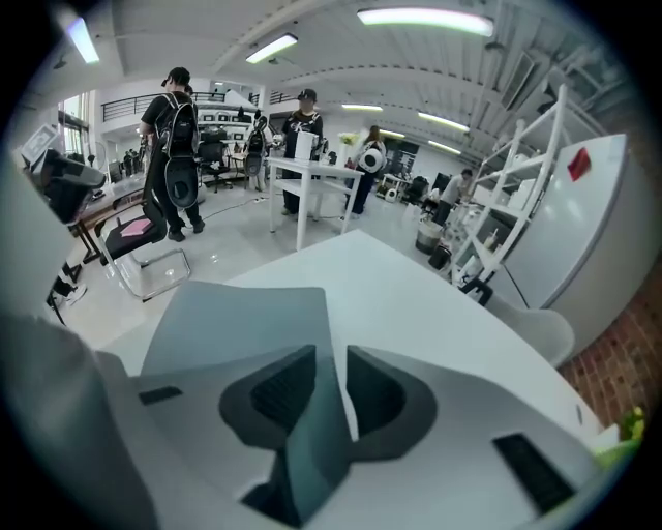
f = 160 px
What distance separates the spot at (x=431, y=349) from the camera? approximately 0.15 m
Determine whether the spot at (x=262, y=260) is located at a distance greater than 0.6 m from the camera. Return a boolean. true
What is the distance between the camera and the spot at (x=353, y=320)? approximately 0.17 m
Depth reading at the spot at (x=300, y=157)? approximately 1.32 m
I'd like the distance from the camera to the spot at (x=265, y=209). approximately 2.21 m
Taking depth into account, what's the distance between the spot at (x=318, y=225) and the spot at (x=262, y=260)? approximately 1.01 m
